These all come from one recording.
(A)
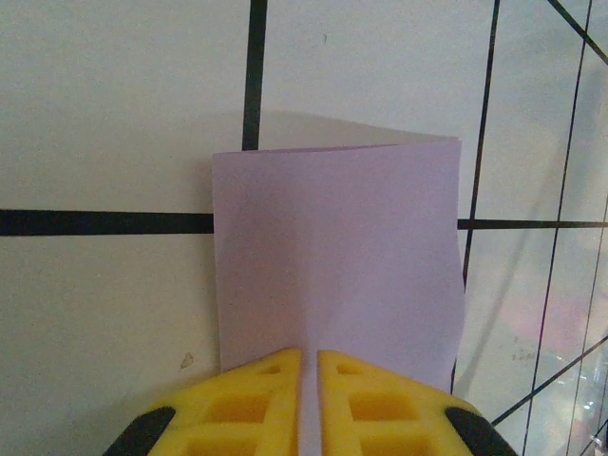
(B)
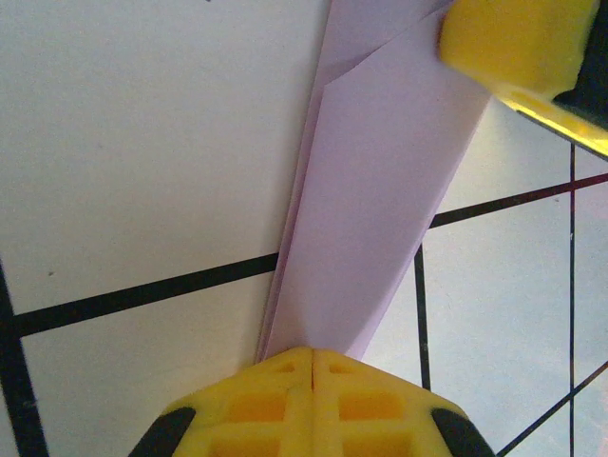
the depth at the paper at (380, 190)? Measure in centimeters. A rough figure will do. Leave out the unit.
10

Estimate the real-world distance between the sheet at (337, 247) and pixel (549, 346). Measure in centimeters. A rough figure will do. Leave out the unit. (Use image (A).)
20

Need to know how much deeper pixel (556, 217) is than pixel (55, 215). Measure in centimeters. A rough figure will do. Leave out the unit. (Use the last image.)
9

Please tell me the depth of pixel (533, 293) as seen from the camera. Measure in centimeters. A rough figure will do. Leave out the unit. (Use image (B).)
15

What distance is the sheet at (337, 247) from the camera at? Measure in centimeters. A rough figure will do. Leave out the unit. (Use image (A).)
10

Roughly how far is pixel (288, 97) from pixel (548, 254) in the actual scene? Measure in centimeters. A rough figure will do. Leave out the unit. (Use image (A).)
19

